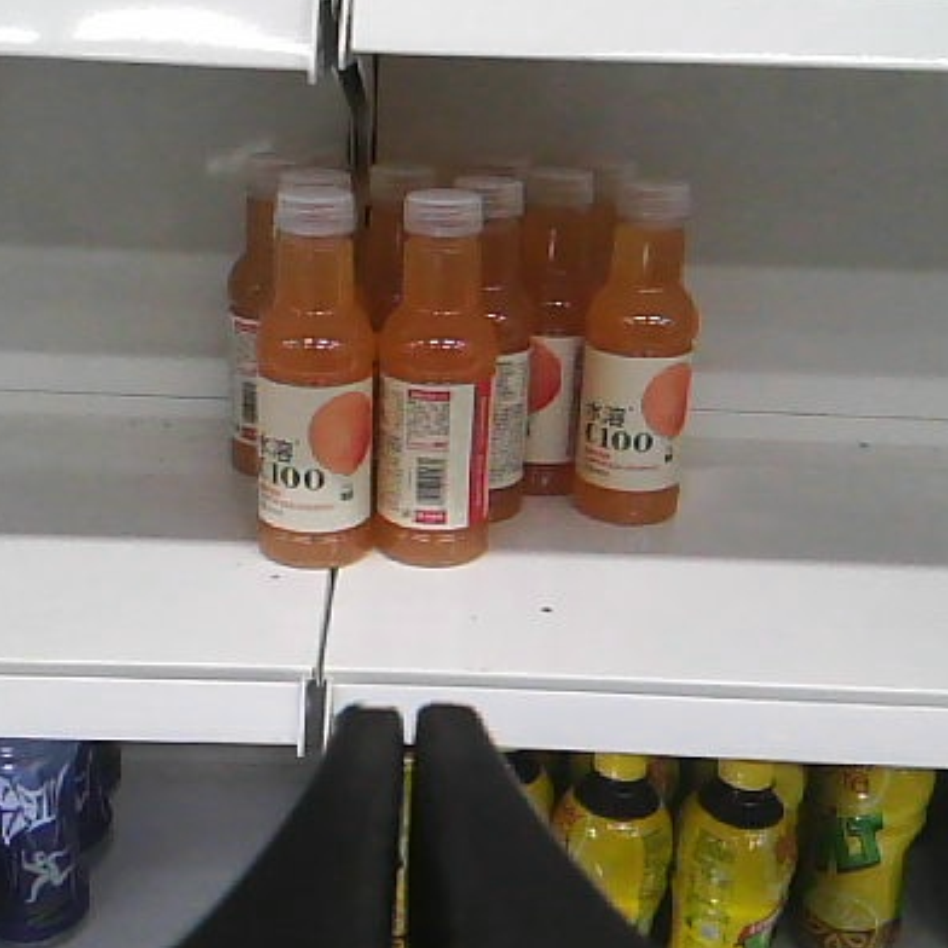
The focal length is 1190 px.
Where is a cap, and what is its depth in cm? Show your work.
Location: (436, 211)
Edge pixels: (405, 212), (480, 212)
Apparent span = 480 - 405 = 75 px
True span ≈ 3.7 cm
Depth = focal length · true span / apparent span = 1190 · 3.7 / 75 = 58.7 cm
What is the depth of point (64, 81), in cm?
77.0
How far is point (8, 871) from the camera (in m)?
0.754
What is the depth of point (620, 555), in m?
0.672
